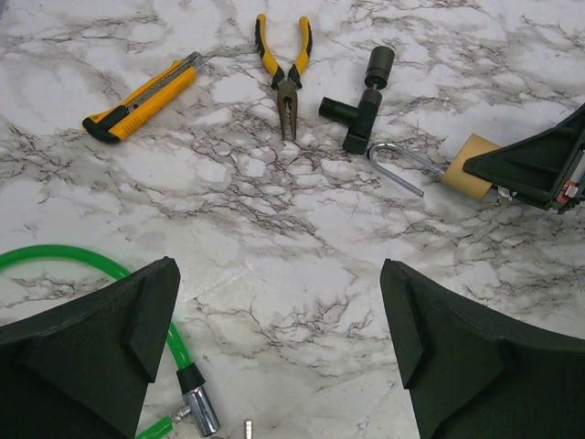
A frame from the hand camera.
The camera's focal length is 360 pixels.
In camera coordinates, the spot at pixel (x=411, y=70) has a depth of 0.441 m.
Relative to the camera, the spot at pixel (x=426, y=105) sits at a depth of 0.429 m.
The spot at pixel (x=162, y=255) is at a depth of 0.344 m.
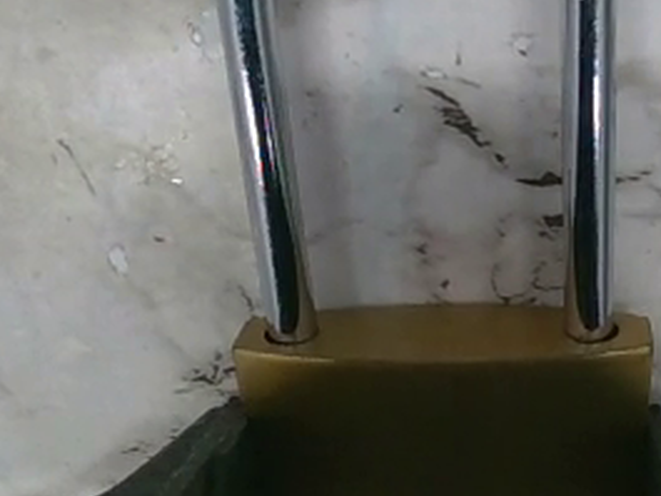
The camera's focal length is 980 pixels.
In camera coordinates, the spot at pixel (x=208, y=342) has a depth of 0.150 m.
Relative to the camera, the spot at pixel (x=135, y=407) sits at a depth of 0.157 m.
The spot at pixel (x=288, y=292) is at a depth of 0.135 m.
